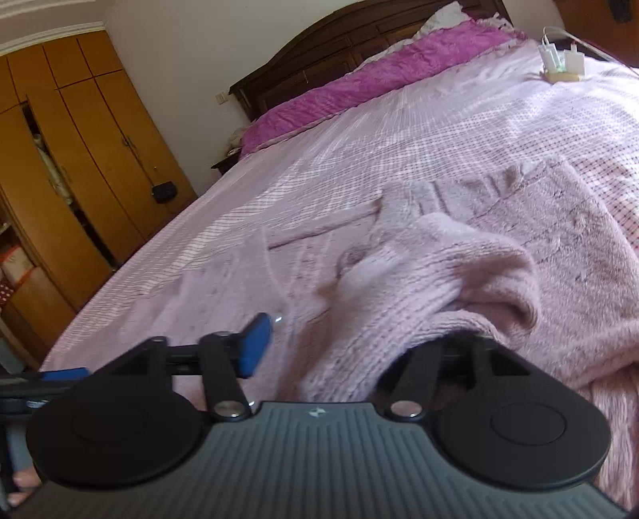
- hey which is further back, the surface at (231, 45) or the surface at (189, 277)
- Of the surface at (231, 45) and the surface at (189, 277), the more distant from the viewpoint is the surface at (231, 45).
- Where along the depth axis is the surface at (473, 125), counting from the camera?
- In this image, the depth of the surface at (473, 125) is roughly 14.8 inches.
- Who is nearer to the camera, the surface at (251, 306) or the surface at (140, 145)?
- When the surface at (251, 306) and the surface at (140, 145) are compared by distance to the camera, the closer is the surface at (251, 306).
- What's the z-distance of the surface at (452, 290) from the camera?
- The range from the camera to the surface at (452, 290) is 4.8 inches.
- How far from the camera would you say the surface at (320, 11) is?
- The distance between the lens and the surface at (320, 11) is 64.2 inches.
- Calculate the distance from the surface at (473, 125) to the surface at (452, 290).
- Straight-line distance, the surface at (473, 125) to the surface at (452, 290): 14.6 inches.
